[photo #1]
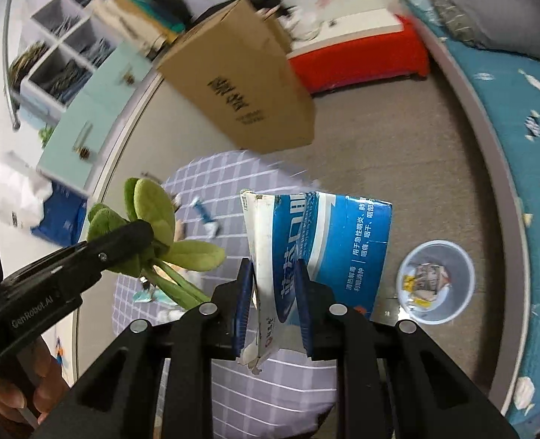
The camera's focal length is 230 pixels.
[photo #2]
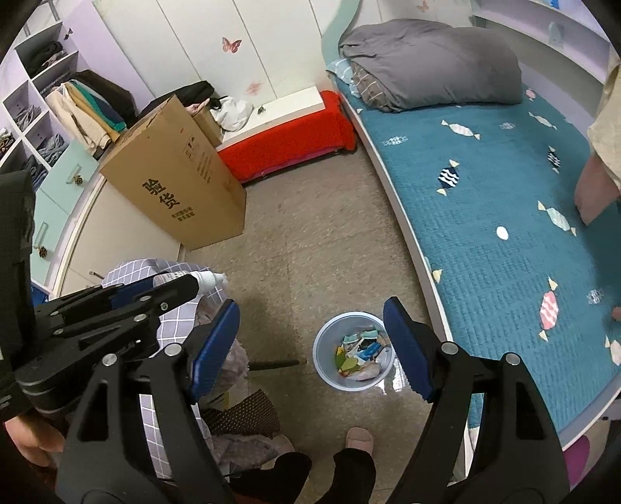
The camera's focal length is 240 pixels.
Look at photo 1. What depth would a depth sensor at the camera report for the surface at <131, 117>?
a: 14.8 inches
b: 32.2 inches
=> b
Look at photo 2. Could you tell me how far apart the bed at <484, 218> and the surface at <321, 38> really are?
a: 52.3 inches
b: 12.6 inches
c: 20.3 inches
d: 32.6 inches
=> a
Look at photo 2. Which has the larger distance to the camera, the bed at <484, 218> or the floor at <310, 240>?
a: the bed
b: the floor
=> b
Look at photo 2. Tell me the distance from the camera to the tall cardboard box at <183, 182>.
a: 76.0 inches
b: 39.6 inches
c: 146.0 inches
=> b
